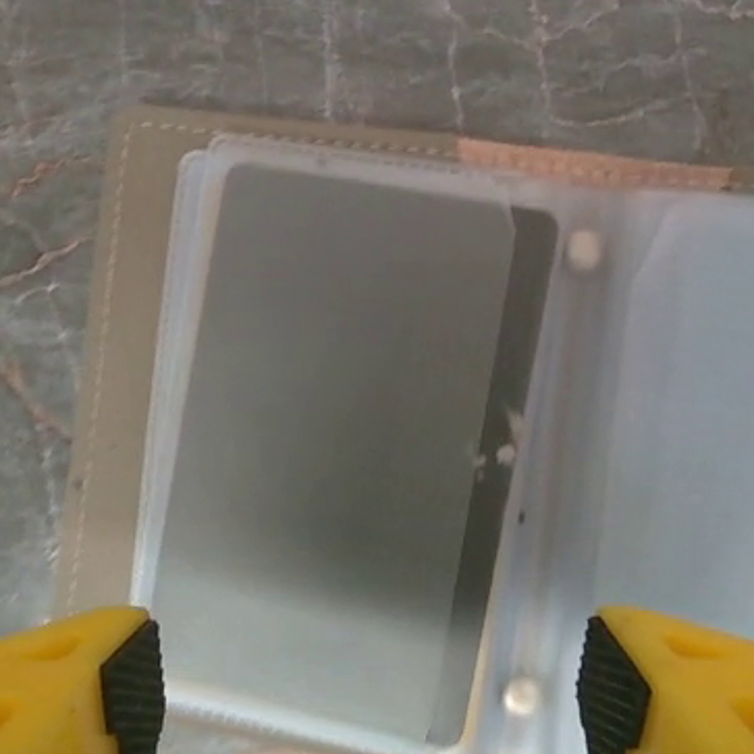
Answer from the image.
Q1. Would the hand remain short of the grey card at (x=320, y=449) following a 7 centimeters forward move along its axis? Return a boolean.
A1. false

